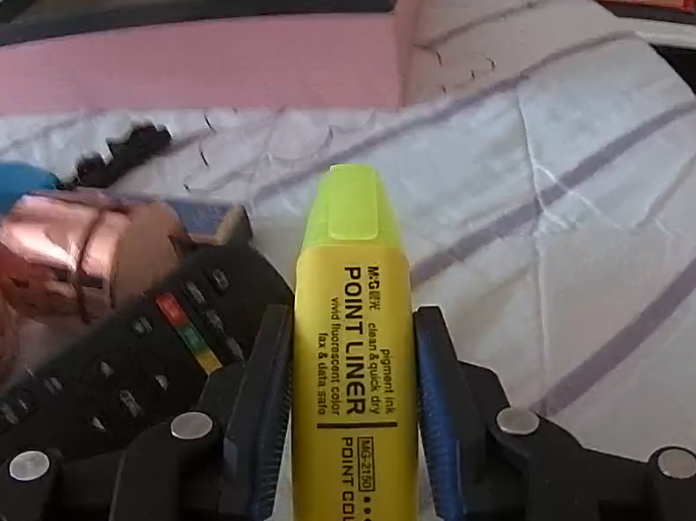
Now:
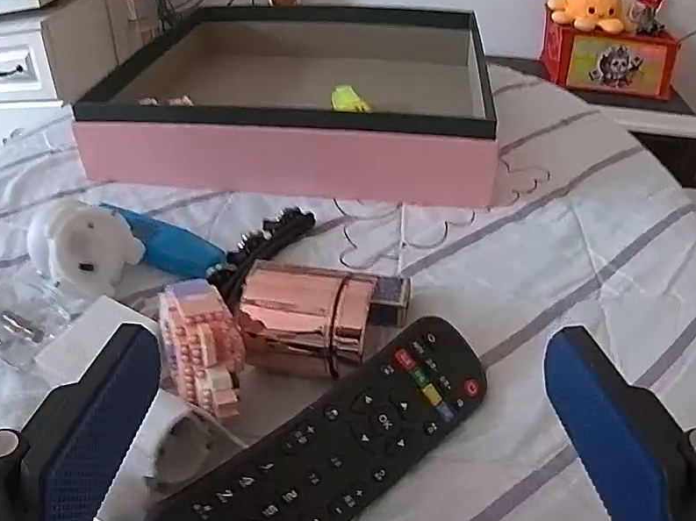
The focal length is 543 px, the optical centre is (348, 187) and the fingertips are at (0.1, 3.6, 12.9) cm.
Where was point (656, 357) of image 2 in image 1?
[625, 322]
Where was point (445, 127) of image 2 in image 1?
[331, 2]
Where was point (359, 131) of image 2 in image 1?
[222, 20]
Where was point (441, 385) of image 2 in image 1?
[225, 350]
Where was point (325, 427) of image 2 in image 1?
[45, 403]
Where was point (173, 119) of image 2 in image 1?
[36, 38]
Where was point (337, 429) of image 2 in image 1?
[61, 407]
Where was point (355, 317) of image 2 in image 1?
[102, 257]
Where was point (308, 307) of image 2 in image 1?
[59, 246]
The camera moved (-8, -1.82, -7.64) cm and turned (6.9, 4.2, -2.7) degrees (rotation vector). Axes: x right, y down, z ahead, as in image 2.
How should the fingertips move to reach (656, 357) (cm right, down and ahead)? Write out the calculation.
In image 1: (625, 322)
Lens distortion: too large to triangulate
Depth ≈ 21.7 cm
Right of the camera ≈ 14.5 cm
Down from the camera ≈ 8.0 cm
From the fingertips = (right, down, depth) − fingertips = (14.5, 8.0, 21.7) − (0.1, 3.6, 12.9) = (14.4, 4.4, 8.8) cm
Is that point where the fingertips would close? no
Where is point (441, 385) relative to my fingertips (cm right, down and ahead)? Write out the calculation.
In image 1: (225, 350)
Lens distortion: small
Without the rotation = (225, 350) rotated by (-6.9, -4.2, 2.7) degrees = (166, 421)
Parallax in x = 166 − 441 = -275 px
Pixels from centre = 166 − 348 = -182 px
Depth = (focal length × move right − pixels from centre × move ahead) ÷ parallax = (543 × (-8) − (-182) × (-7.64)) ÷ (-275) = (-4344 − 1390.48) ÷ (-275) = -5734.48 ÷ (-275) = 20.9 cm
Right of the camera ≈ 3.7 cm
Down from the camera ≈ 8.0 cm
From the fingertips = (right, down, depth) − fingertips = (3.7, 8.0, 20.9) − (0.1, 3.6, 12.9) = (3.6, 4.4, 8.0) cm
Is that point where the fingertips would close? no
